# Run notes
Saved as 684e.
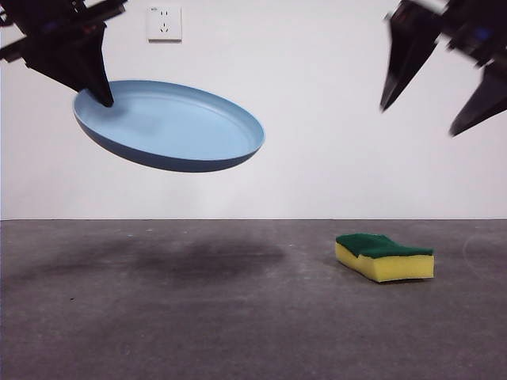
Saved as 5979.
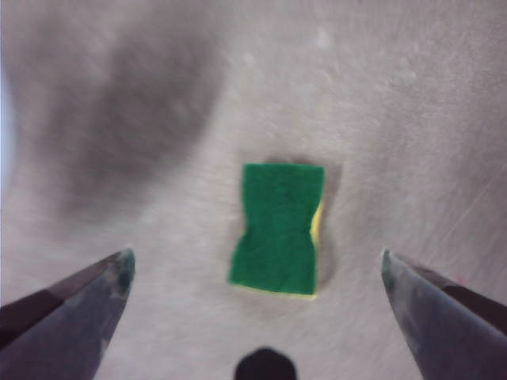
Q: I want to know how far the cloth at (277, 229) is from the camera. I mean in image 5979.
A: 27.3 cm
